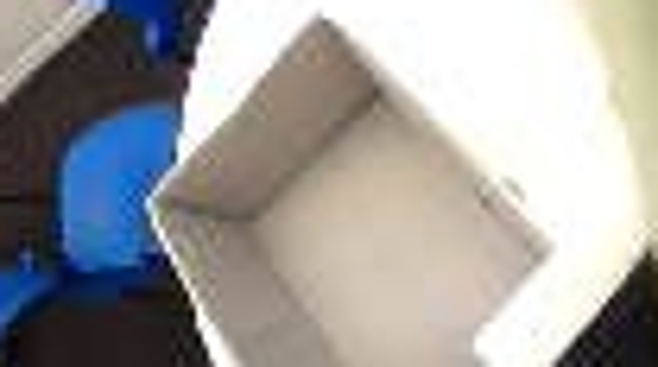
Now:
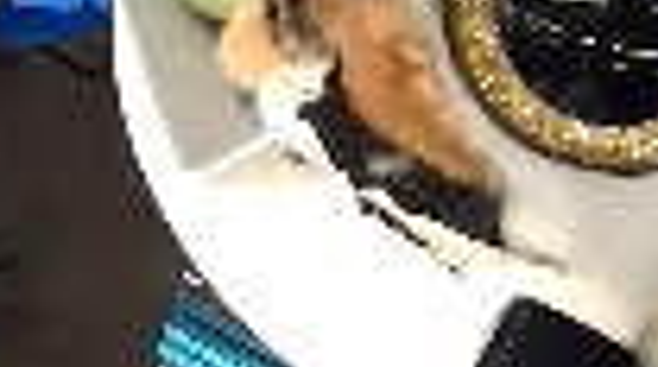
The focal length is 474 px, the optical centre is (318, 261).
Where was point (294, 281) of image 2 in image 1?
out of view
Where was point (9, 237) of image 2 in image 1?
out of view
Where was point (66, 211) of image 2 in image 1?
out of view
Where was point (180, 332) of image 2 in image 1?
out of view
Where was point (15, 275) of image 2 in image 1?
out of view
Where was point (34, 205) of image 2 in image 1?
out of view
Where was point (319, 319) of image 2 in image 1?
out of view
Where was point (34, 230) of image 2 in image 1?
out of view
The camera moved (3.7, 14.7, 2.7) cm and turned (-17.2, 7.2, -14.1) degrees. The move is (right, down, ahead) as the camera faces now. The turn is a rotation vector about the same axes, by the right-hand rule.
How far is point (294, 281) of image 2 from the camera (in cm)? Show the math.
Same point in image 1: out of view, so can't triangulate
Depth by eye ≈ 47.4 cm
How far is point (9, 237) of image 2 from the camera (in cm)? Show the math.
Same point in image 1: out of view, so can't triangulate
Depth by eye ≈ 181.5 cm
